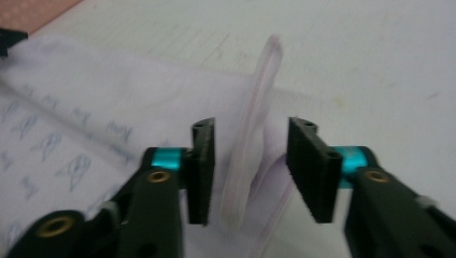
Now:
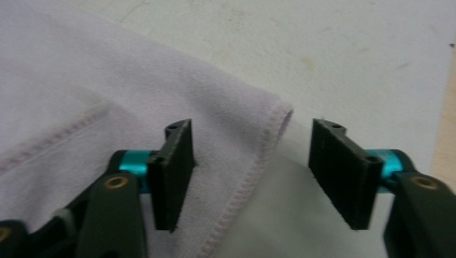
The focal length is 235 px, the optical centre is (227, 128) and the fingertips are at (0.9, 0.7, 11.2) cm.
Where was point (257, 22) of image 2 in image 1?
[293, 70]
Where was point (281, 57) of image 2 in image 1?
[314, 99]
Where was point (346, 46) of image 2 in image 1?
[374, 83]
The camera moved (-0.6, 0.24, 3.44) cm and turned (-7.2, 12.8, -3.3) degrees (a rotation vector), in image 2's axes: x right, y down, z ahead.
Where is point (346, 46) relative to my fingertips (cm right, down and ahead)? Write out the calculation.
In image 1: (374, 83)
Lens distortion: small
Without the rotation = (374, 83) rotated by (7.2, -12.8, 3.3) degrees = (315, 64)
Shift in x = 315 − 346 = -31 px
Pixels from centre = 315 − 227 = 88 px
Depth = (focal length × move right − pixels from centre × move ahead) / shift = (235 × (-0.6) − 88 × 3.44) / (-31) = (-141 − 302.72) / (-31) = -443.72 / (-31) = 14.3 cm
Right of the camera = (x − centre x) × depth / focal length = (346 − 227) × 14.3 / 235 = 7.2 cm
Down from the camera = (y − centre y) × depth / focal length = (46 − 128) × 14.3 / 235 = -5.0 cm
Offset = (right, down, depth) − fingertips = (7.2, -5.0, 14.3) − (0.9, 0.7, 11.2) = (6.3, -5.7, 3.1) cm
Between the fingers? no
